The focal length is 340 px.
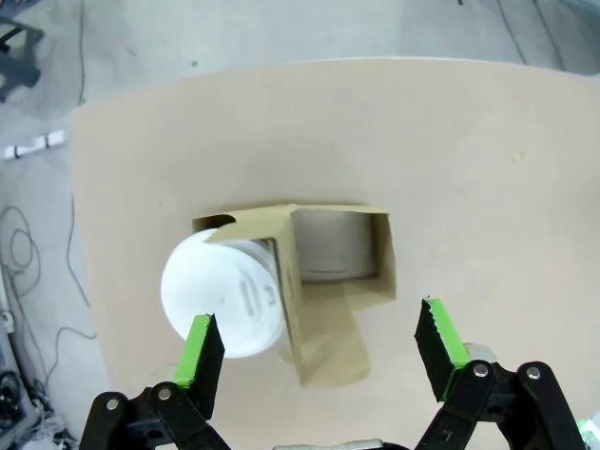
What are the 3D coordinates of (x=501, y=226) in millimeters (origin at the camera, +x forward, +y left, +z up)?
(388, -256, -2)

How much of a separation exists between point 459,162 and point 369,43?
1044 millimetres

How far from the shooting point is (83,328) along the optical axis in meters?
1.312

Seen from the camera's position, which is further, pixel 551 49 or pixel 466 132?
pixel 551 49

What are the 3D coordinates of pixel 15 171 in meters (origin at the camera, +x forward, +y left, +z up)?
(1.280, 1.409, 0.271)

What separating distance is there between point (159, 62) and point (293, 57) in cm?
55.7

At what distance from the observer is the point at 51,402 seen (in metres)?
1.348

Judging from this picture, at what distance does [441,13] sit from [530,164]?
3.901 feet

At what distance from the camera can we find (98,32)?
4.096ft

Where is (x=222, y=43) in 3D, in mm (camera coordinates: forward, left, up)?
(1225, 306, 726)

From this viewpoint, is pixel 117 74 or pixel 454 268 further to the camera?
pixel 117 74

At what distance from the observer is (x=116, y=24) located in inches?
48.97

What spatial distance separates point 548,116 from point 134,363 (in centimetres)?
66.5

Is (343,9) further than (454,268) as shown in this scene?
Yes

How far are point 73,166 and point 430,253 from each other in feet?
1.556

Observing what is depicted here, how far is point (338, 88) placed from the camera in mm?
382

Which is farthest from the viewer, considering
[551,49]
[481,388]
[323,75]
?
[551,49]

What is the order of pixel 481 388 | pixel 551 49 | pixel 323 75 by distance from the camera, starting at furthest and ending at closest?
pixel 551 49 > pixel 323 75 > pixel 481 388

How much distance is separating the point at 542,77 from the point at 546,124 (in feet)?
0.233

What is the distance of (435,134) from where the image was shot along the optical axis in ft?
1.257

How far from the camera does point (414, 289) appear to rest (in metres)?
0.394

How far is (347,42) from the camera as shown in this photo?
121.0 cm

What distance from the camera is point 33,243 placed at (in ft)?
4.243
